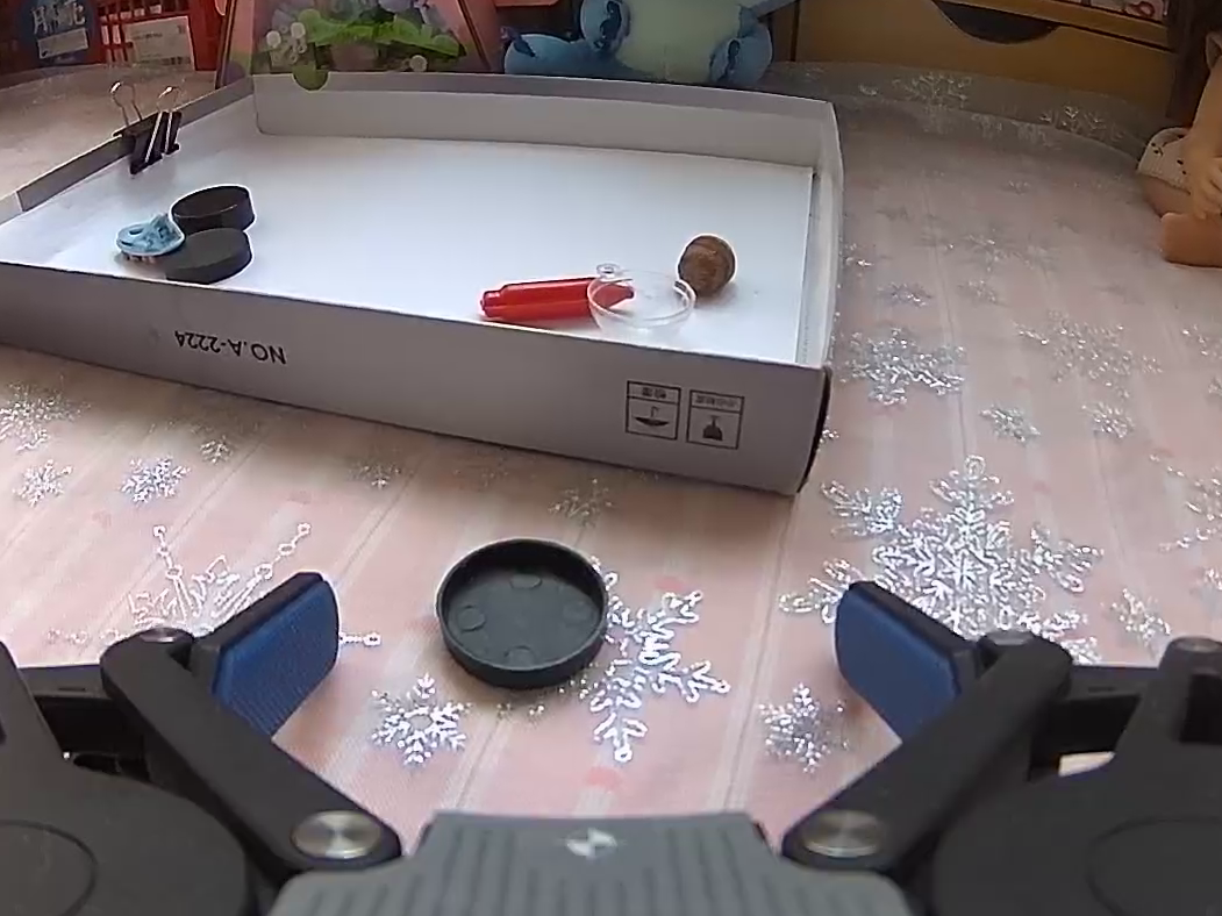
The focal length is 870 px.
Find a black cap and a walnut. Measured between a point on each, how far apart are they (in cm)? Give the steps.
Black cap: at (522, 612), depth ≈ 16.9 cm
Walnut: at (705, 265), depth ≈ 27.7 cm
Offset in the image plane ≈ 9.7 cm
Depth offset = 27.7 - 16.9 = 10.8 cm
Straight-line distance = √(offset in the image plane² + depth offset²) = √(9.7² + 10.8²) = 14.5 cm
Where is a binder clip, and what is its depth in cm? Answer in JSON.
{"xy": [148, 127], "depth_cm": 35.3}
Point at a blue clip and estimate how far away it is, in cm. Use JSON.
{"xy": [148, 240], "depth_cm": 29.7}
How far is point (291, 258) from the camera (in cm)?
30.3
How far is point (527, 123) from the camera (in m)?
0.403
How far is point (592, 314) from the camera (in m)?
0.265
